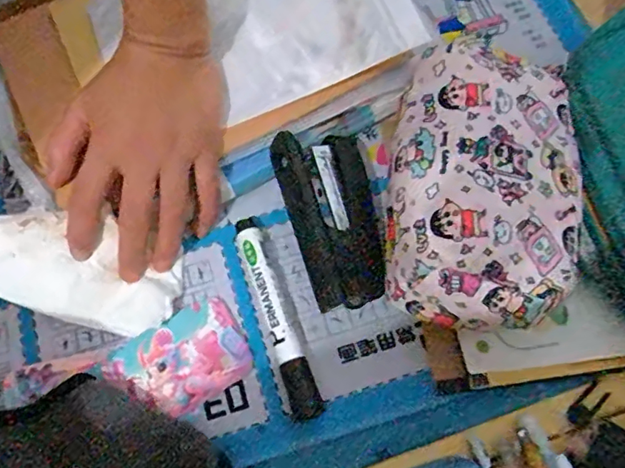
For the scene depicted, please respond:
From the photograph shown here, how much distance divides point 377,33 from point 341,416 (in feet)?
0.810

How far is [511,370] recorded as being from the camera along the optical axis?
31.5 cm

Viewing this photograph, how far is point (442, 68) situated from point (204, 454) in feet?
0.863

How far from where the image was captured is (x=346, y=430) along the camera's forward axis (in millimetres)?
315

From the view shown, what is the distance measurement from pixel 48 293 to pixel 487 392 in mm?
276

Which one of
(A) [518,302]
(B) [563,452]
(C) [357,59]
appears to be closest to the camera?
(A) [518,302]

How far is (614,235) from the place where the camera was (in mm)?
319

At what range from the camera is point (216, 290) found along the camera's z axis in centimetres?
34.1

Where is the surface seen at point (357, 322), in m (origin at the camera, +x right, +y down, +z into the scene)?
(0.028, 0.056, 0.333)

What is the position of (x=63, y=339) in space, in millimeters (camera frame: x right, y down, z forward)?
(-161, 68, 330)

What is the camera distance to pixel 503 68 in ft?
1.023

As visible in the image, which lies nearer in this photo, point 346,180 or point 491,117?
point 491,117

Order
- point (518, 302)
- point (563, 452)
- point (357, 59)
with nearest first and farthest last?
1. point (518, 302)
2. point (563, 452)
3. point (357, 59)

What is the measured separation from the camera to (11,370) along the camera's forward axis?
32.0cm

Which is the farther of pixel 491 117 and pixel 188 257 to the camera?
pixel 188 257

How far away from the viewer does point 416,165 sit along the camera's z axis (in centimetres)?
29.3

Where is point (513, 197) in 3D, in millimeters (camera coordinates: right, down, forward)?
(104, -19, 278)

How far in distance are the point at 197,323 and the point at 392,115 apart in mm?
192

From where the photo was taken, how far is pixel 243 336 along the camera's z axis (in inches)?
12.94

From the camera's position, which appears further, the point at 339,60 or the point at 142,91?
the point at 339,60

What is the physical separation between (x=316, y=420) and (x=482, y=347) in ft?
0.352

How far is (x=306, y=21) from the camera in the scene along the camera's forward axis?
37.5 centimetres

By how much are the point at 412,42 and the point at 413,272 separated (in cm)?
15.4
